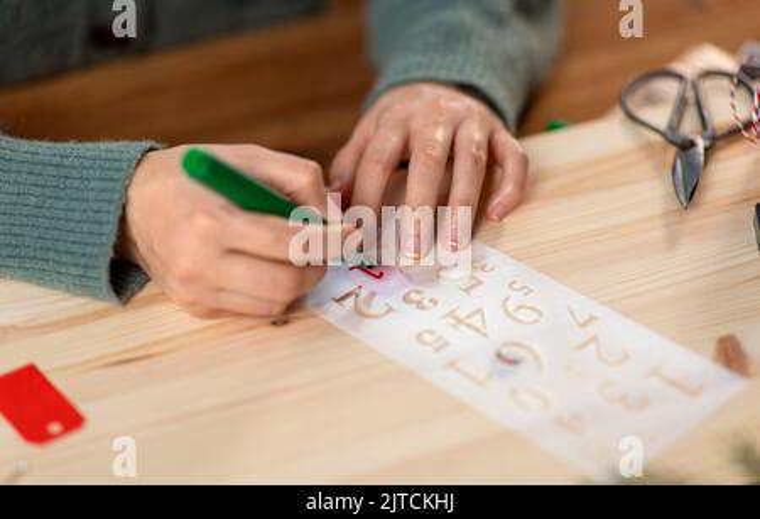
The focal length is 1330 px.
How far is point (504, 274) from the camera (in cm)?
78.5
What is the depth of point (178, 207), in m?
0.752
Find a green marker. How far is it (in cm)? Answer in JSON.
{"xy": [238, 186], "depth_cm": 72.1}
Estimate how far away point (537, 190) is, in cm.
85.6
